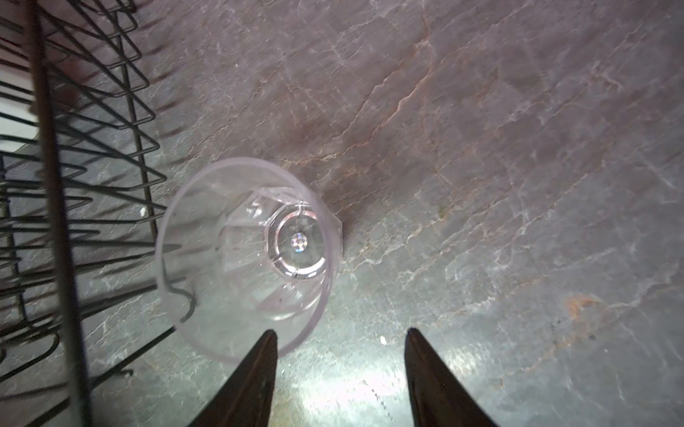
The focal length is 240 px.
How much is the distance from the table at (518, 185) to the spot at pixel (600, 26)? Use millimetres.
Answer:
Roughly 111 millimetres in a straight line.
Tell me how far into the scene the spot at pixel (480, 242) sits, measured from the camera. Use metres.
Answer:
Somewhere near 0.168 metres.
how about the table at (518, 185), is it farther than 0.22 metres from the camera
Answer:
no
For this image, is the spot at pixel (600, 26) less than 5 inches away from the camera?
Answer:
no
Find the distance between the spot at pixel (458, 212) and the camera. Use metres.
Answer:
Roughly 0.172 metres.
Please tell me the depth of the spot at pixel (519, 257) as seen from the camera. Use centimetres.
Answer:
I'd say 16.4 centimetres.
